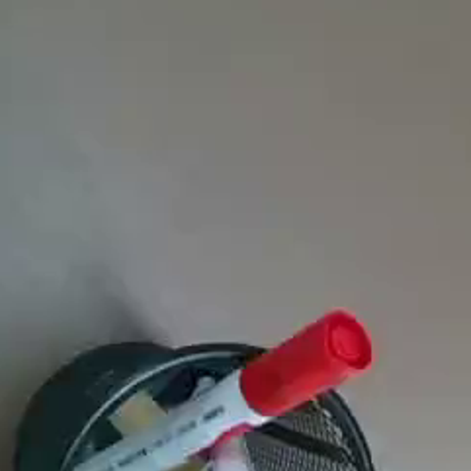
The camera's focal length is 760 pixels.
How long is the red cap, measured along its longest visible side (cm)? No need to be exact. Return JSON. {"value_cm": 3}
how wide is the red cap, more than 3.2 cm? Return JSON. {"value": false}
